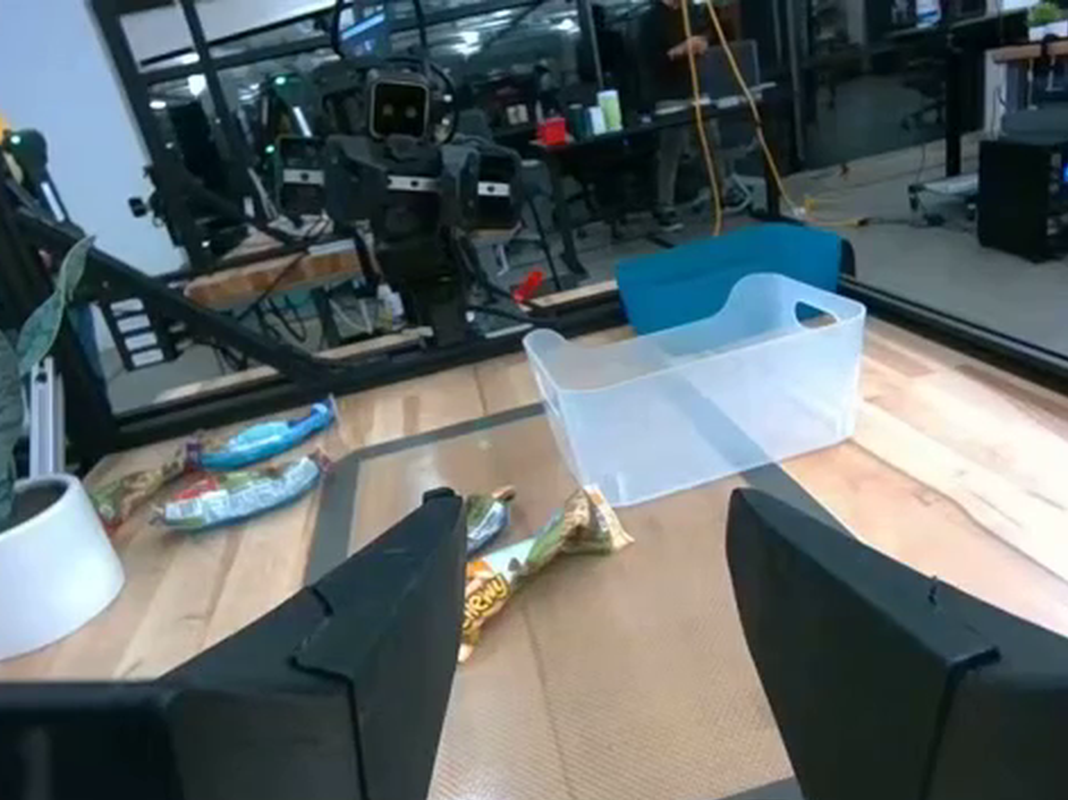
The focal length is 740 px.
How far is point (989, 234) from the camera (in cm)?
338.2
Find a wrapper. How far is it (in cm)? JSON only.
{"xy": [241, 495], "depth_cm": 52.8}
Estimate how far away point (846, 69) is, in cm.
488.7
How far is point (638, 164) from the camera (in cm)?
462.3
